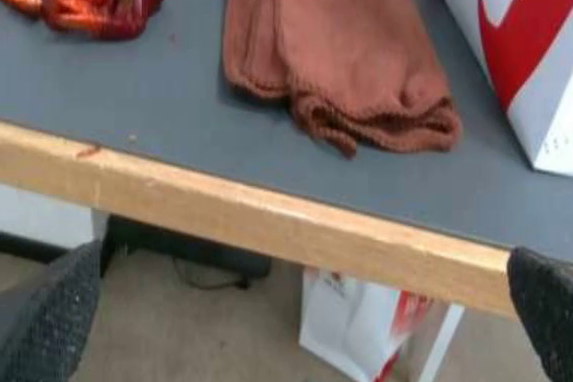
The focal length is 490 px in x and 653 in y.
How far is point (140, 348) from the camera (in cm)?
110.9
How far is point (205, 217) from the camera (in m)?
0.243
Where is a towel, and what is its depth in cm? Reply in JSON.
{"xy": [341, 58], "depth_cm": 32.3}
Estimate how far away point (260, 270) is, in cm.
124.0
